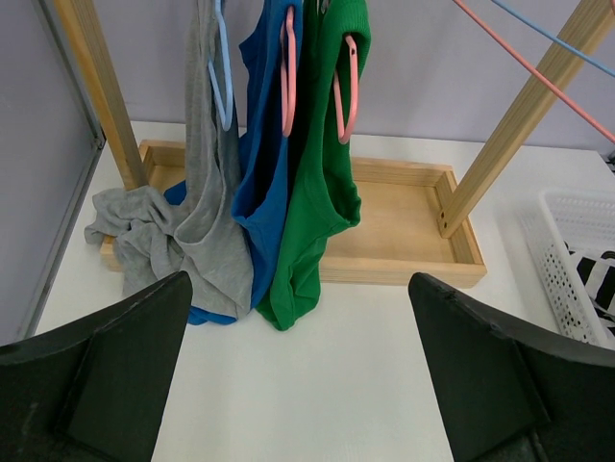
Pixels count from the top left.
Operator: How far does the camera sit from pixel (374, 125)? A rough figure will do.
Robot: 80 cm
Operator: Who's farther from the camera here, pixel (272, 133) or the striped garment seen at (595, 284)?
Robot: the striped garment seen at (595, 284)
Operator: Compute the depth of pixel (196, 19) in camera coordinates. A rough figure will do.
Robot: 30 cm
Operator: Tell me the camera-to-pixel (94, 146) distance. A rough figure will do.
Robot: 72 cm
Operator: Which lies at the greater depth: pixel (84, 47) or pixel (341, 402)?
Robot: pixel (341, 402)
